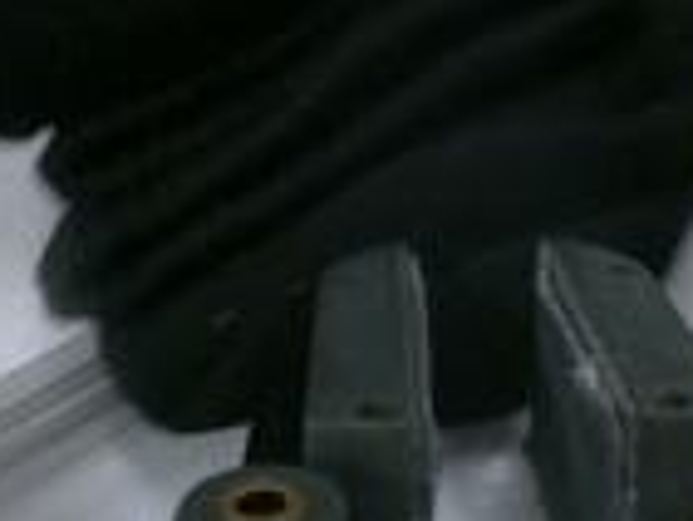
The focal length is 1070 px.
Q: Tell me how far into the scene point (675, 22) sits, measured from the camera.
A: roughly 117mm
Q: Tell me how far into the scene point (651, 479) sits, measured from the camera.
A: roughly 66mm
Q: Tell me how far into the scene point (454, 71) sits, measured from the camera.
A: roughly 111mm
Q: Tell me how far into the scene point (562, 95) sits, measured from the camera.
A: roughly 113mm
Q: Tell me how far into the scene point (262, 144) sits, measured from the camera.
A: roughly 109mm
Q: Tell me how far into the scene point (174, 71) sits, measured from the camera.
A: roughly 111mm
